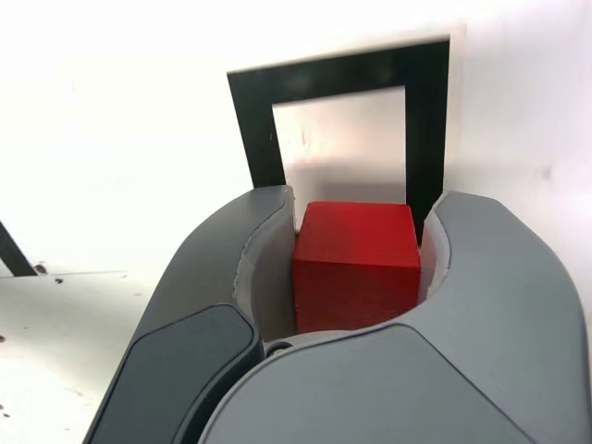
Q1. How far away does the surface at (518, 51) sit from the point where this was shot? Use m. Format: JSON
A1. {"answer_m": 0.147}

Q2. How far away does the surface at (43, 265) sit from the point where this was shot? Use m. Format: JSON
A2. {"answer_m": 0.244}

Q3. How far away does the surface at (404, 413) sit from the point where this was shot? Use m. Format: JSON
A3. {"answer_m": 0.050}

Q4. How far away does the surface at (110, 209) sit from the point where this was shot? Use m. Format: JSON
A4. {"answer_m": 0.213}

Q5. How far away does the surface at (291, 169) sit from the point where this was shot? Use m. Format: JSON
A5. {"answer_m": 0.186}

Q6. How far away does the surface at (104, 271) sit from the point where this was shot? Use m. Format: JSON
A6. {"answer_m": 0.240}

